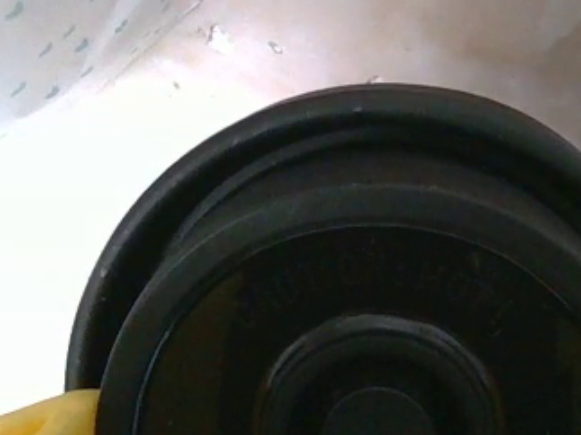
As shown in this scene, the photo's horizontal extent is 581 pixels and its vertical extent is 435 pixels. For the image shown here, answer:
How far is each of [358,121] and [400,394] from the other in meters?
0.034

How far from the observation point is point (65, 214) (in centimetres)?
21.4

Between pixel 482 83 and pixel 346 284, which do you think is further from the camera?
pixel 482 83

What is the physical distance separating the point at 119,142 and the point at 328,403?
5.70 inches

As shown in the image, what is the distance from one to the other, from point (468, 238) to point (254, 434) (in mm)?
33

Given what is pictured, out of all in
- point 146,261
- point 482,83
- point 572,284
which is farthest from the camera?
point 482,83

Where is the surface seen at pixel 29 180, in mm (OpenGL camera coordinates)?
(-74, 11, -213)

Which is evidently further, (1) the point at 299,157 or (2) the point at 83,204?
(2) the point at 83,204

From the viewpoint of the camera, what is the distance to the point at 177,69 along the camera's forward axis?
0.666ft

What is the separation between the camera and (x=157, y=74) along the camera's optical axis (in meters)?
0.204

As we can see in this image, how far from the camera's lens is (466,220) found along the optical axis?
75mm

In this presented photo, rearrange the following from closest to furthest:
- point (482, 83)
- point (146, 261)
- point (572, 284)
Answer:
point (572, 284)
point (146, 261)
point (482, 83)

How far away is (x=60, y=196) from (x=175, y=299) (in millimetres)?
143

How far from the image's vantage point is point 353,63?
197 millimetres

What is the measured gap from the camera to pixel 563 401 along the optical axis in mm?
79

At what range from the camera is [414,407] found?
0.078m

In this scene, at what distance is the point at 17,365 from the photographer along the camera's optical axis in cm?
22.5

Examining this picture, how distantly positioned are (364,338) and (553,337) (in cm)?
2.1

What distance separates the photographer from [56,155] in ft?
0.692

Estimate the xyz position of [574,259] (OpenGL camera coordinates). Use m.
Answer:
(0.031, -0.005, -0.075)

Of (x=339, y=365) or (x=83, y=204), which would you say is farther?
(x=83, y=204)

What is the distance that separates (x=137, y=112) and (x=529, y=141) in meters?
0.141

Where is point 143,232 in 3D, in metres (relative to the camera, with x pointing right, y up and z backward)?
(-0.020, -0.002, -0.099)
